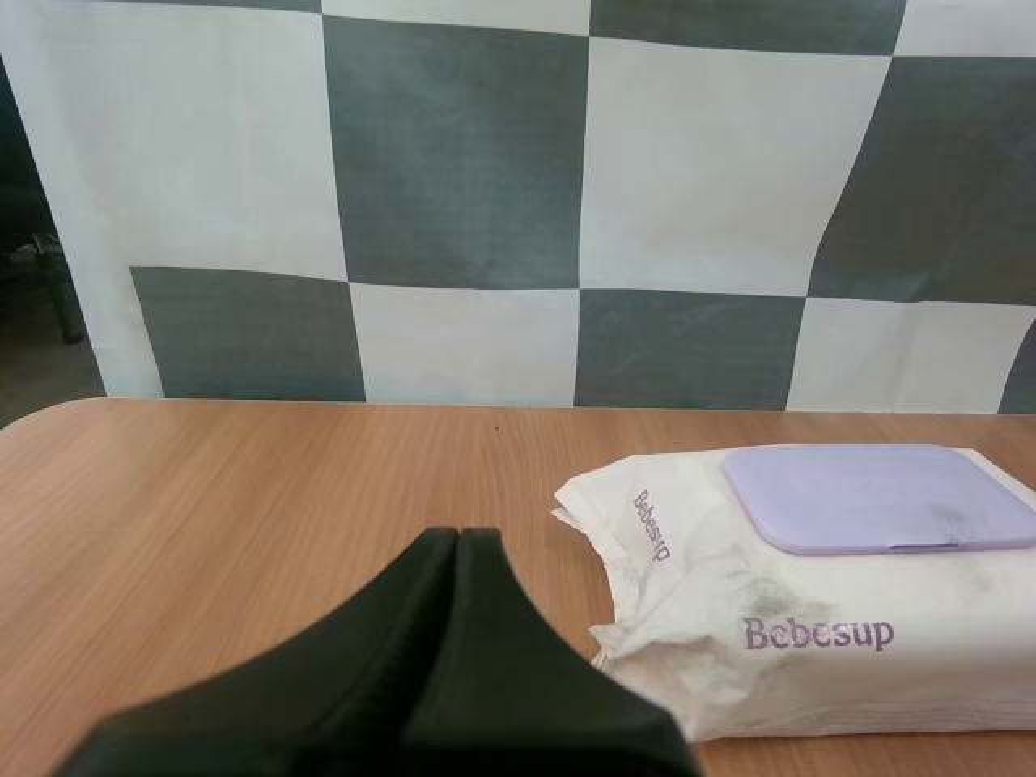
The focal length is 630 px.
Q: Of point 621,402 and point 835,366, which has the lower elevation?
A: Point 621,402
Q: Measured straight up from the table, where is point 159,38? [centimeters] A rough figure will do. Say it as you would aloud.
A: Twenty-three centimetres
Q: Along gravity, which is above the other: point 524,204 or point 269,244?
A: Point 524,204
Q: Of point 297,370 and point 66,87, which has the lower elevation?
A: Point 297,370
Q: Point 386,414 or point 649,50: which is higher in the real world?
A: Point 649,50
